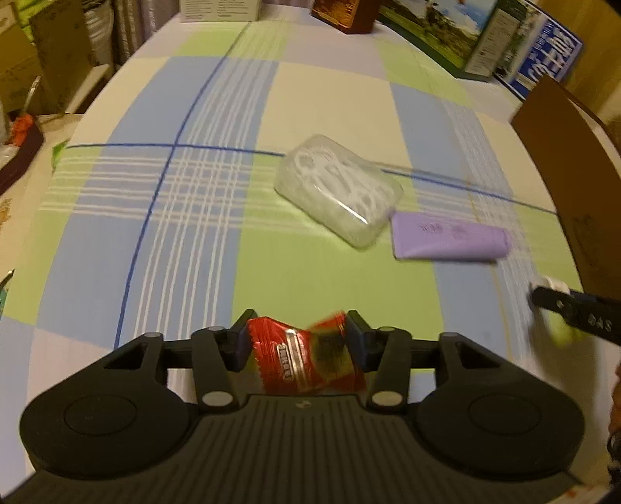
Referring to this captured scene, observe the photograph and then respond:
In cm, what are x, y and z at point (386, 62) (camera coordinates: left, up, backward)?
(-12.4, 27.6, -35.8)

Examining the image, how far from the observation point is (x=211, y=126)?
0.782 ft

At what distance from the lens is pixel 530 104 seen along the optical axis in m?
0.305

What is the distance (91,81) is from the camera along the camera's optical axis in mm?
745

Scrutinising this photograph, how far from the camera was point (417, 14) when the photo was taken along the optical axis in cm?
38.0

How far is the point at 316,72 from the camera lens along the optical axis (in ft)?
1.005

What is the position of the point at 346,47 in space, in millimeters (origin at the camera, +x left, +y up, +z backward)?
(-65, 303, -360)

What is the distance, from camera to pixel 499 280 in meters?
0.213

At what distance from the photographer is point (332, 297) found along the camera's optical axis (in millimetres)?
184

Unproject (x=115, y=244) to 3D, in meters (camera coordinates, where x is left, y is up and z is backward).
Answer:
(0.133, 0.002, -0.174)

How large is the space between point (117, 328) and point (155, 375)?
0.111m

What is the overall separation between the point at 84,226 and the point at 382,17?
2.109ft

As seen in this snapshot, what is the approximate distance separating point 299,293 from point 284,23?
0.445 meters

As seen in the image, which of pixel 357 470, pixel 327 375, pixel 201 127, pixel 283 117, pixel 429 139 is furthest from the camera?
pixel 429 139

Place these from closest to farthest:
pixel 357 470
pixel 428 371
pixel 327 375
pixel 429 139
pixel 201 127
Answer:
pixel 357 470, pixel 327 375, pixel 428 371, pixel 201 127, pixel 429 139

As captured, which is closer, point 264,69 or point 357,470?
point 357,470

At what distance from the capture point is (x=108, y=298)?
0.156 m

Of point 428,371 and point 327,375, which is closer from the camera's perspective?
point 327,375

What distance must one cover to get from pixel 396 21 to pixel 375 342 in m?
0.613

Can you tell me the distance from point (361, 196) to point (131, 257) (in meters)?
0.165

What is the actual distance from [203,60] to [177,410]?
0.372m

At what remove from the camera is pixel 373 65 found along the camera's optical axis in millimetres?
343

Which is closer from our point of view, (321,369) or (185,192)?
(321,369)
